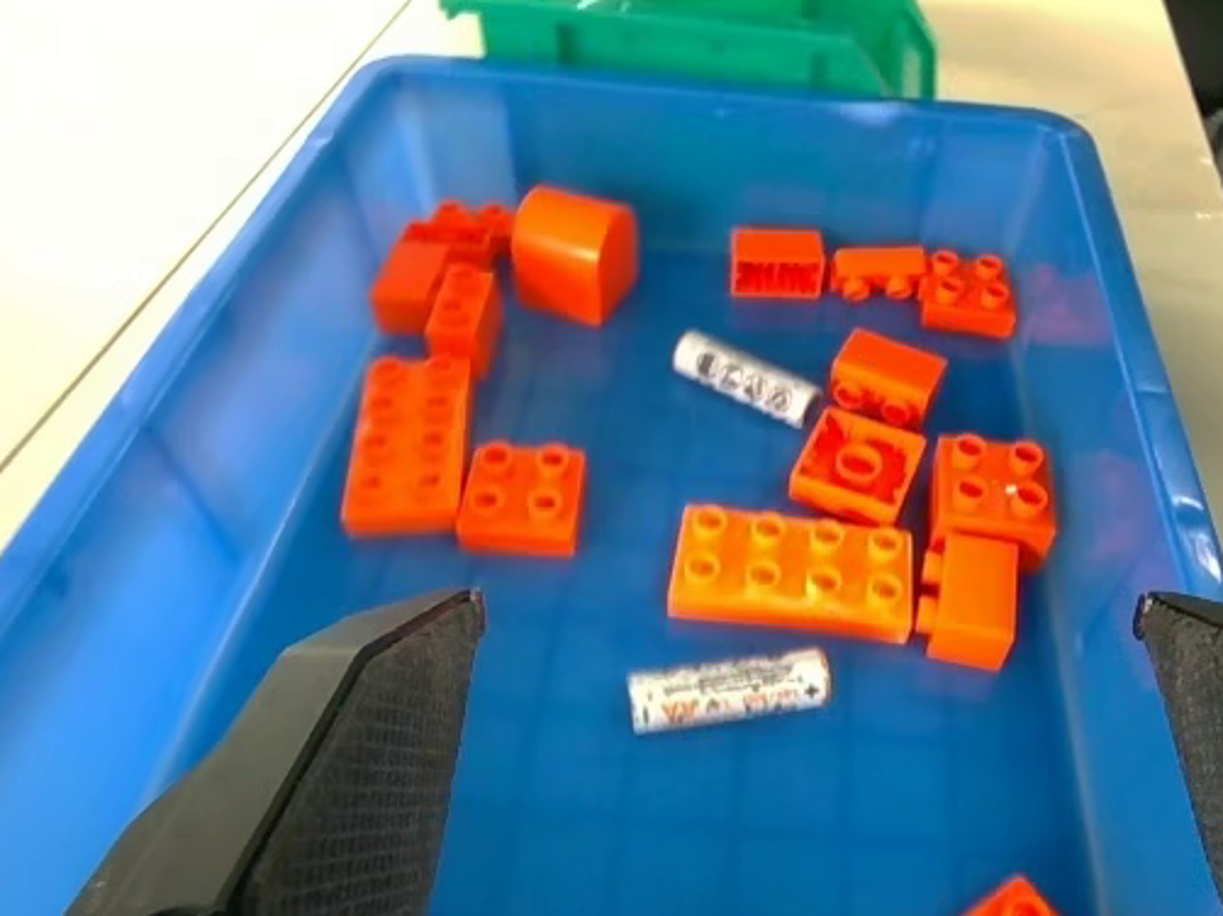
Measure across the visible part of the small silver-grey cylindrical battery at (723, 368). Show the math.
Actual span ≈ 4.5 cm
Endpoints: (676, 346), (811, 409)
Span in pixels = √((811 - 676)² + (409 - 346)²) = 149 px
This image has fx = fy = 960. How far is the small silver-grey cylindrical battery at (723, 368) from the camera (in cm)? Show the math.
Distance from the camera = focal length · actual span / span in pixels = 960 · 4.5 / 149 = 29.0 cm
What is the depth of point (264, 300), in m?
0.238
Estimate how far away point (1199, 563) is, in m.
0.183
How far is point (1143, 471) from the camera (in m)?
0.201
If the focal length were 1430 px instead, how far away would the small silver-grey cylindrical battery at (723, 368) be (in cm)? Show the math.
Distance from the camera = focal length · actual span / span in pixels = 1430 · 4.5 / 149 = 43.2 cm
